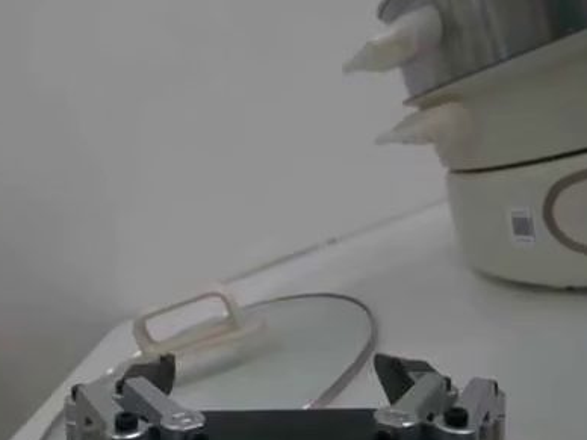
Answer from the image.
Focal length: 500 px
Give me the depth of the point at column 247, row 318. Answer in cm. Just the number.
Answer:
41.1
Which of the point at column 232, row 356 and the point at column 117, row 106 is the camera farther from?
Answer:
point at column 117, row 106
Distance of the point at column 59, row 215 from the lens in cm? Just the number.
Answer:
71.9
